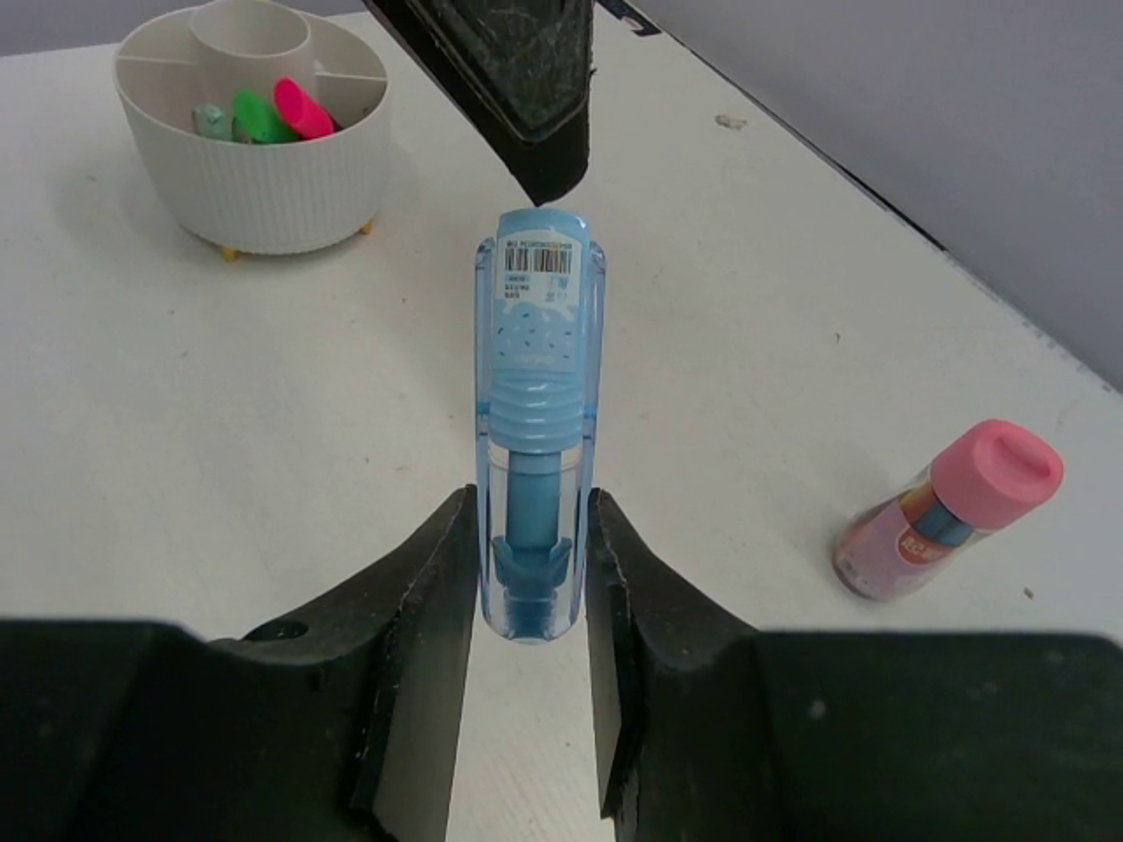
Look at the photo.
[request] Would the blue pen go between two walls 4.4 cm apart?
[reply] Yes
